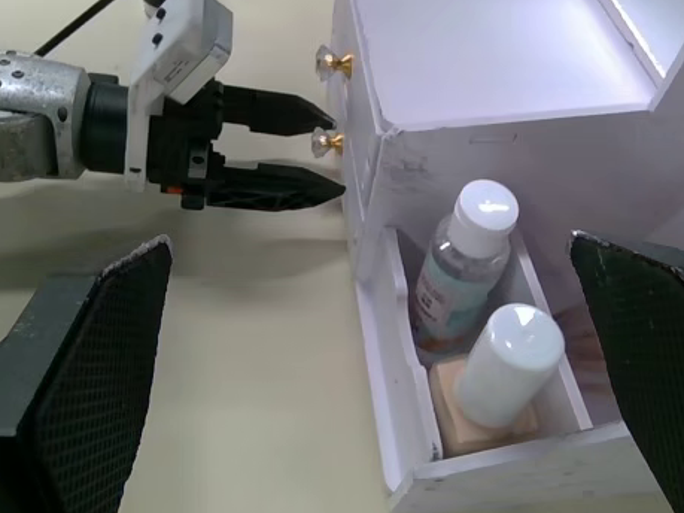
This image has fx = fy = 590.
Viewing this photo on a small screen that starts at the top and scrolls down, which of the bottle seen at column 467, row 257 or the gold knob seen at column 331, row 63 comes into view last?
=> the bottle
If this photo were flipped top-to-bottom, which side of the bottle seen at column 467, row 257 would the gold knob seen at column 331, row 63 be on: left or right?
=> left
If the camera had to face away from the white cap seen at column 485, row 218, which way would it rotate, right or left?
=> left
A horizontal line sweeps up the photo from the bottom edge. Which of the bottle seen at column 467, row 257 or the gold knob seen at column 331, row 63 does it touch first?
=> the bottle
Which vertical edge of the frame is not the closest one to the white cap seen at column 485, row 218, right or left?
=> left
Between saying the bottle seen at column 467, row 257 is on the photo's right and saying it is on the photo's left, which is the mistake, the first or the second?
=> the second
